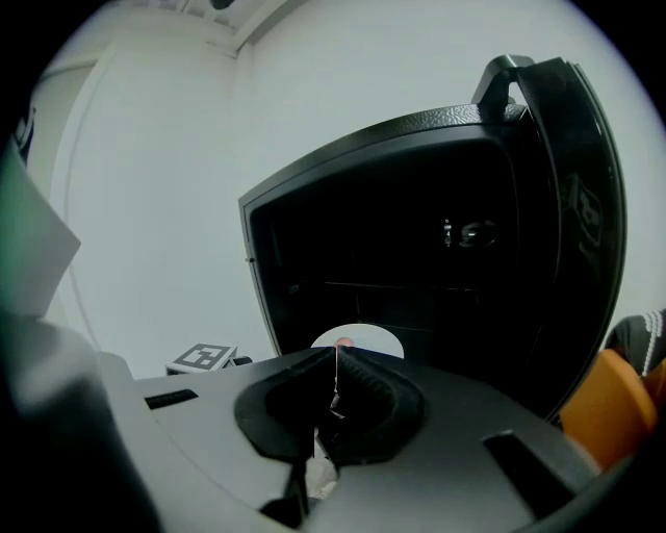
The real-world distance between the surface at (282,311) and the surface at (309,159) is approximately 269 millimeters.
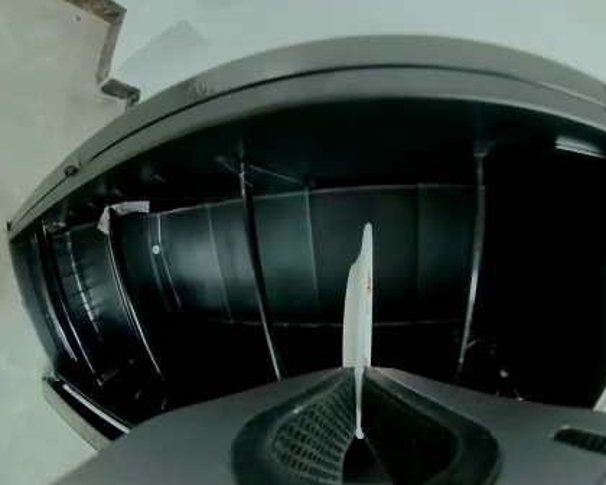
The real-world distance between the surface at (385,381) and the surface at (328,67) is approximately 149 millimeters.
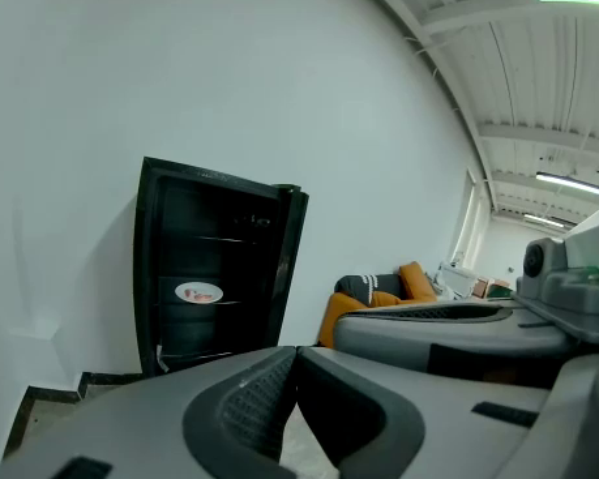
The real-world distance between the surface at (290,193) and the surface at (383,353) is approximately 510 millimeters.
